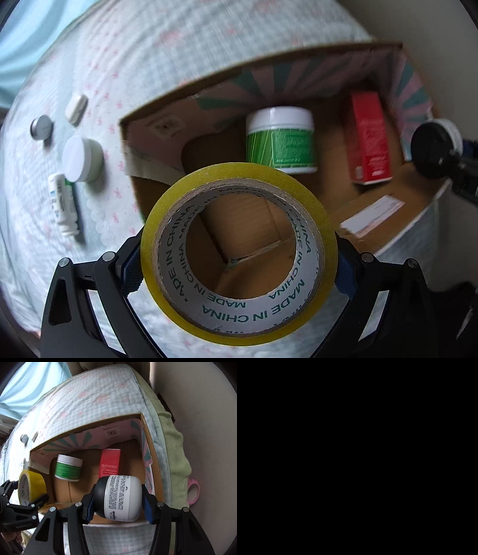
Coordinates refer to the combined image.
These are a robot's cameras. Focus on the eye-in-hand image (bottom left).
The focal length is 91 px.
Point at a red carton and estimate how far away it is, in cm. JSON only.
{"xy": [109, 461], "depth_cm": 18.4}
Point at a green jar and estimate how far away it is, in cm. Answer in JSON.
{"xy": [67, 467], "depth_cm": 18.1}
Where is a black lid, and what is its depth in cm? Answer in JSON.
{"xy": [100, 498], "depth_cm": 8.4}
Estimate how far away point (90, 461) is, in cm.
23.4
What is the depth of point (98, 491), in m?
0.087
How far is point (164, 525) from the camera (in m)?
0.048
